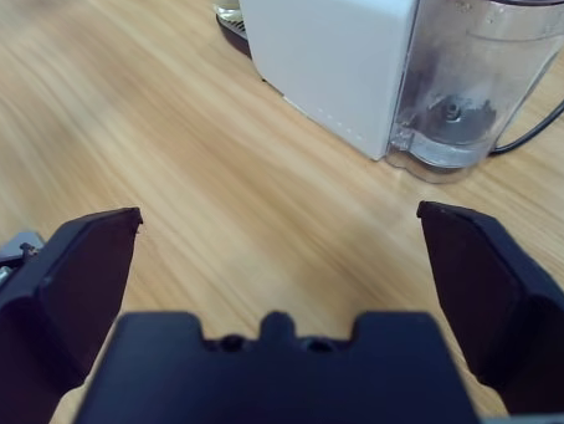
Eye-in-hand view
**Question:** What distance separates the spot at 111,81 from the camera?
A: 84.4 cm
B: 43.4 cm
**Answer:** B

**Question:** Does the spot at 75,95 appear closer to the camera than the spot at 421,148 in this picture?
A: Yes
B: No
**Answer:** B

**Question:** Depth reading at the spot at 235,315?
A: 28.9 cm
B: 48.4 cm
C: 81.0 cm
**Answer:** A

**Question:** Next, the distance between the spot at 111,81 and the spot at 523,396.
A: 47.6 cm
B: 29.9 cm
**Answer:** A

